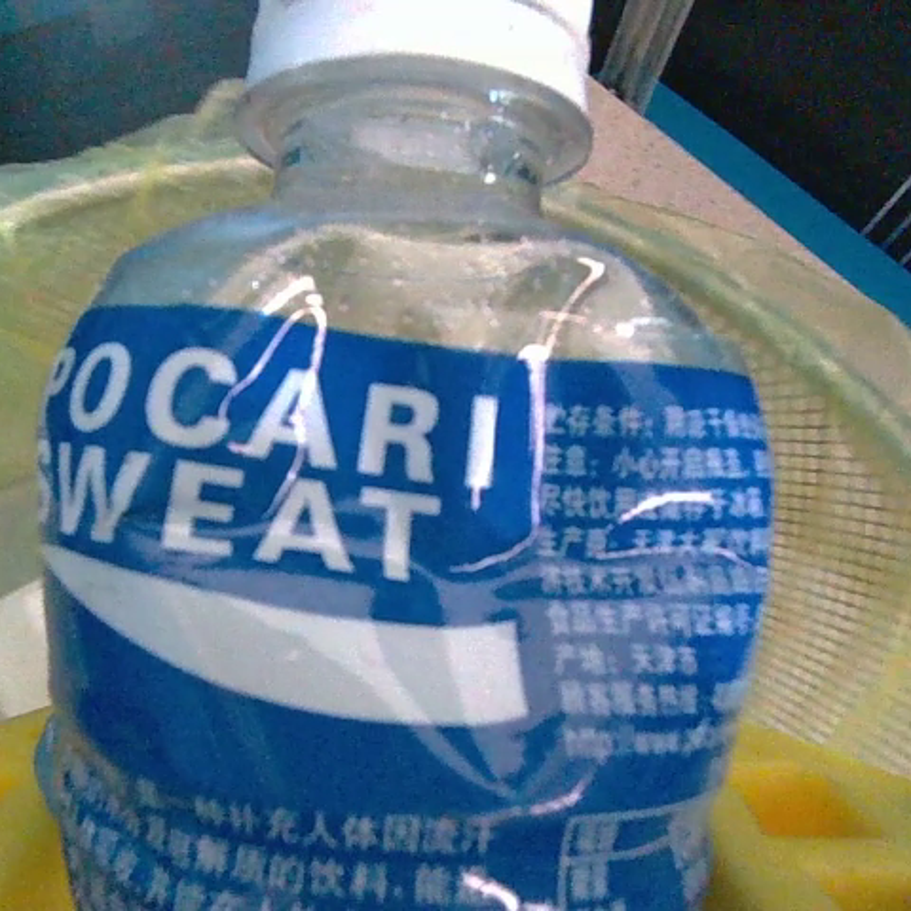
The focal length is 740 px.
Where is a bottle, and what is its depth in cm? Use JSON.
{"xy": [407, 473], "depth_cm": 5.3}
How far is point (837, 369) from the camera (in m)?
0.146
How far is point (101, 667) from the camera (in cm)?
5.6
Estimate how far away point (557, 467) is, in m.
0.056
